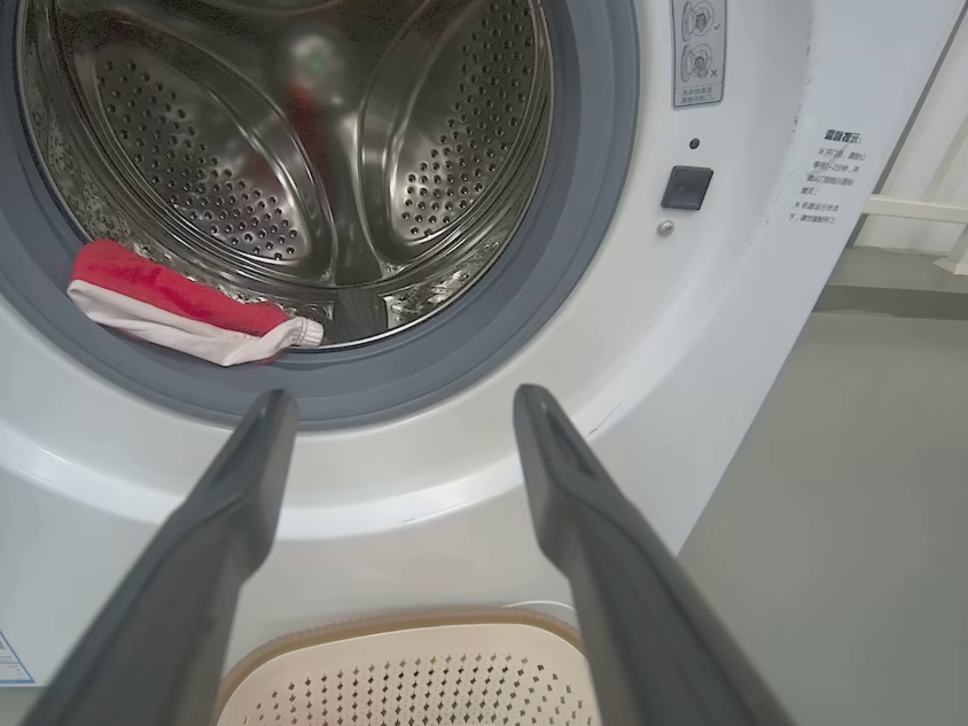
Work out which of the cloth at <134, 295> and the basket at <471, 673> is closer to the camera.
the cloth
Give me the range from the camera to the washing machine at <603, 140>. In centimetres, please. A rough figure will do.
27 centimetres
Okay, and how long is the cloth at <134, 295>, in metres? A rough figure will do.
0.13 metres
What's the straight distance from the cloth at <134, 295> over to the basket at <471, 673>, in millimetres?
386 millimetres
